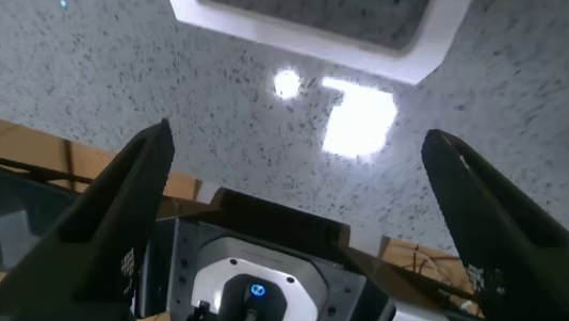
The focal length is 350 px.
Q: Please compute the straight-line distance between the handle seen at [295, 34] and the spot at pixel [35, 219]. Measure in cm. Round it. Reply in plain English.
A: About 35 cm.
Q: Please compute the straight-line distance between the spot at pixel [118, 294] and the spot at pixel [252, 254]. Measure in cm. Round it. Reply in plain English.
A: About 28 cm.
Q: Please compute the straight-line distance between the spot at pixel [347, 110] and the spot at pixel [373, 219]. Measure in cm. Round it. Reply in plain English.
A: About 9 cm.
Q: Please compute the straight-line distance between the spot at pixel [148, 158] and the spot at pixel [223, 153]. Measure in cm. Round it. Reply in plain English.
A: About 16 cm.
